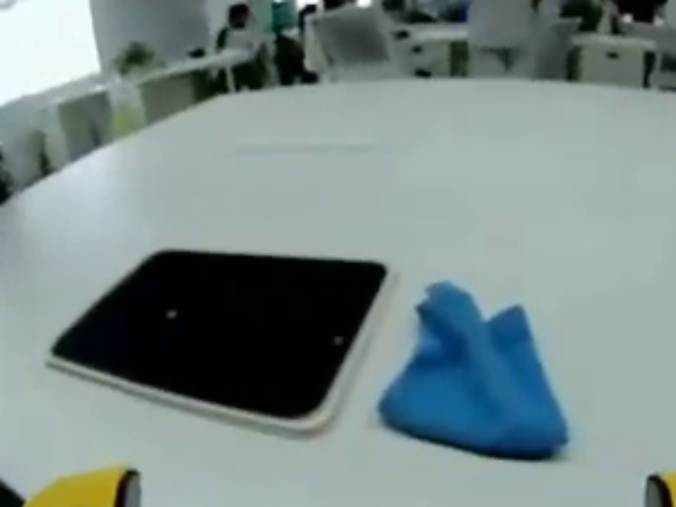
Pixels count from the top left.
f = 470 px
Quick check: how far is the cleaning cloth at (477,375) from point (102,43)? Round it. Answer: 645 centimeters
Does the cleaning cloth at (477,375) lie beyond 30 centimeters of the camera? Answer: no
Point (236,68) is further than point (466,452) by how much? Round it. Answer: 420 centimeters
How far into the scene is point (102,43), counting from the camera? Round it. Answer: 515 centimeters
